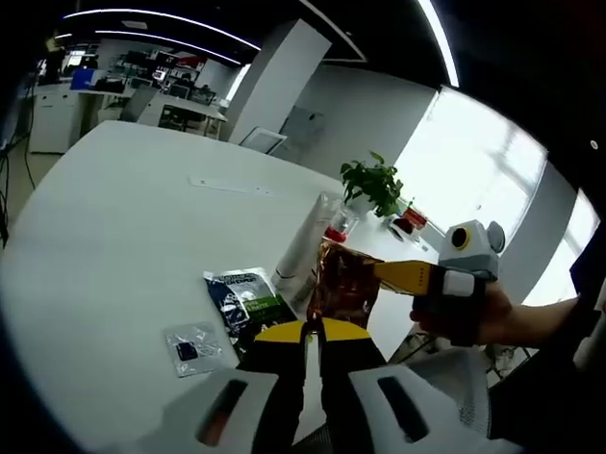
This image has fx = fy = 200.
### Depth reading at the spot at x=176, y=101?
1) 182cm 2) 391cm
1

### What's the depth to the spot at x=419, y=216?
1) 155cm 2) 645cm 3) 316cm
1

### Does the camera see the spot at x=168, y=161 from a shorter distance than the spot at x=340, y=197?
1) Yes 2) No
1

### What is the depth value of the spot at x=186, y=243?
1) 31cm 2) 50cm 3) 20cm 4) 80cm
1

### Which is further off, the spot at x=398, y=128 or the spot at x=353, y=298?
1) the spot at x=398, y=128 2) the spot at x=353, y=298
1

